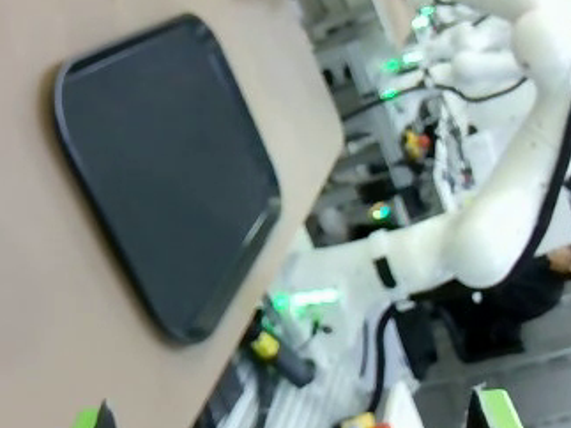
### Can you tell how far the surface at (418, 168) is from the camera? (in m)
About 2.53 metres

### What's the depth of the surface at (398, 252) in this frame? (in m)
About 1.04 metres

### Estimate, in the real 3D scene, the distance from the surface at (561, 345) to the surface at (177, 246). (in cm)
About 384 centimetres

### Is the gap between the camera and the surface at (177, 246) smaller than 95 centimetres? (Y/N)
Y

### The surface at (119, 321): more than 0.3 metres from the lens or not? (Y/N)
Y

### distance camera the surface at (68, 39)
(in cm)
About 50 centimetres

